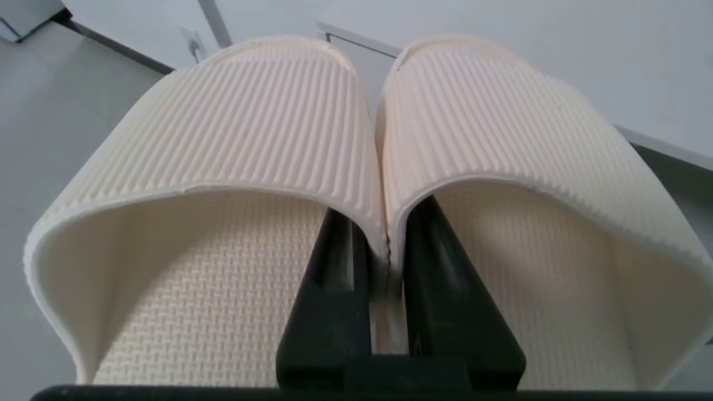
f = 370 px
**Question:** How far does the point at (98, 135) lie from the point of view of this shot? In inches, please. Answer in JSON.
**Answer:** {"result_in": 55.4}

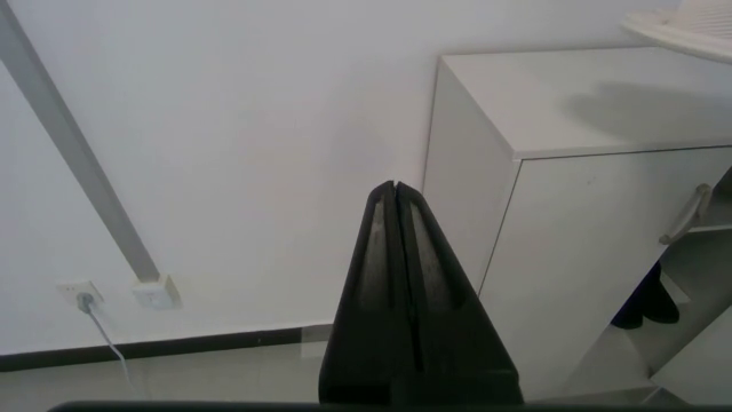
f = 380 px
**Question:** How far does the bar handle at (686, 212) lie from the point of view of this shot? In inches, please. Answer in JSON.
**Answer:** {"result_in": 16.9}

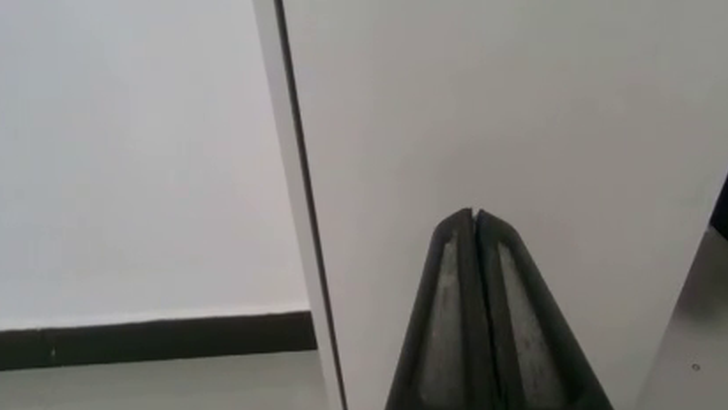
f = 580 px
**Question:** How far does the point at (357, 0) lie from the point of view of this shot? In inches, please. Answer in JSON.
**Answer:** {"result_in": 10.0}

